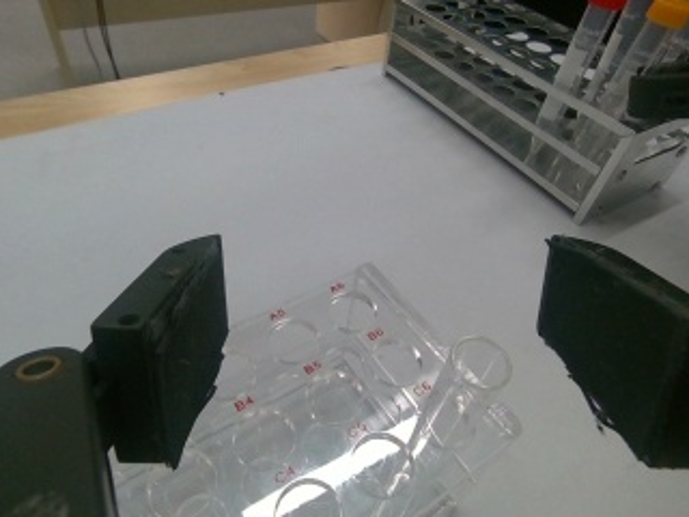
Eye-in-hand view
Input: Tell me the distance from the camera to the spot at (149,164). Use centimetres.
Output: 32.7 cm.
Input: What's the camera depth reading for the spot at (631,373)? Use centimetres.
Output: 7.7 cm.
Input: What is the direct line distance between the spot at (334,487) and the spot at (136,369)? Use centimetres.
Output: 8.0 cm.
Input: The spot at (149,164) and the spot at (631,373): distance? Use centimetres.
Output: 32.2 cm.
Input: How far does the camera sit from the spot at (136,369)? Use centimetres.
Output: 6.6 cm.
Input: camera to the spot at (479,138) distance pls
Use centimetres.
Output: 37.8 cm.
Input: From where this photo was taken, how far away is the spot at (380,207)? Use centimetres.
Output: 31.7 cm.
